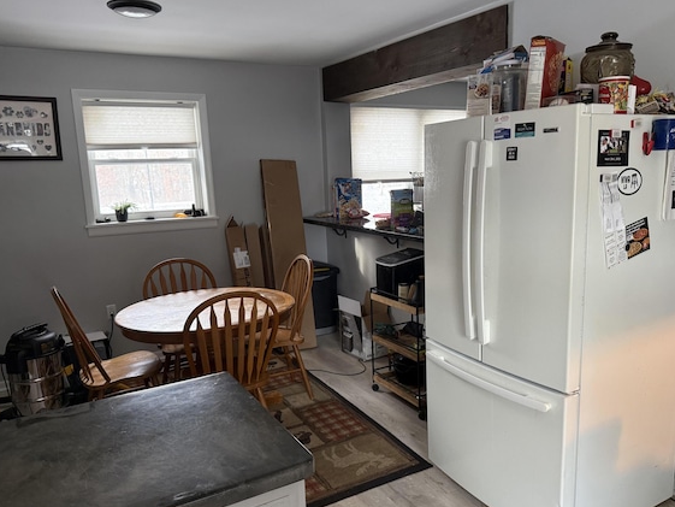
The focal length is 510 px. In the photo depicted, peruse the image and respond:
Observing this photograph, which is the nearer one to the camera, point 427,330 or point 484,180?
point 484,180

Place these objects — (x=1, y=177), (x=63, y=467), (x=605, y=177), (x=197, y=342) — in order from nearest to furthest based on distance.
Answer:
(x=63, y=467)
(x=605, y=177)
(x=197, y=342)
(x=1, y=177)

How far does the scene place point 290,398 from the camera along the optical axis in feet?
11.1

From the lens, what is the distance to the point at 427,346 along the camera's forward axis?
239 cm

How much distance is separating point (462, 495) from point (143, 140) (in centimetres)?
335

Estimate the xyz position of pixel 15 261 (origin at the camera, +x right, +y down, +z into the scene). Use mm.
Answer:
(-2279, 61, 3665)

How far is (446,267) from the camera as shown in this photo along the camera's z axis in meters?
2.21

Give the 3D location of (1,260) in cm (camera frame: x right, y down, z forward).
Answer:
(-235, 5, 363)

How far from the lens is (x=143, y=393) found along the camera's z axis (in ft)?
4.60

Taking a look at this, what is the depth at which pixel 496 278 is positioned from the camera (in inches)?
76.9

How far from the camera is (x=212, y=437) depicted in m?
1.13

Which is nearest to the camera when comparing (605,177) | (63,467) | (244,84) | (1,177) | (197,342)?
(63,467)

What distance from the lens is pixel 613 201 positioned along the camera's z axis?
1.74m

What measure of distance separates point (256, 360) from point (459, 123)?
1536mm

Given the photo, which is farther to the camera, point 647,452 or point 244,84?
point 244,84

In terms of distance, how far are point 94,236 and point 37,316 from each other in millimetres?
690

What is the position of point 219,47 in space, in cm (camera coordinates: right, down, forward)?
(-84, -147, 369)

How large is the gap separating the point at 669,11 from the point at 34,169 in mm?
3849

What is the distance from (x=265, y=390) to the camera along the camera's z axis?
3.45 m

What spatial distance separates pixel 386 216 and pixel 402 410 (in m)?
1.59

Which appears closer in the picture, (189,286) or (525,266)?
(525,266)

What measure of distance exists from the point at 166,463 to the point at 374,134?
14.4 ft

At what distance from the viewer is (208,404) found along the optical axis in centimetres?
130
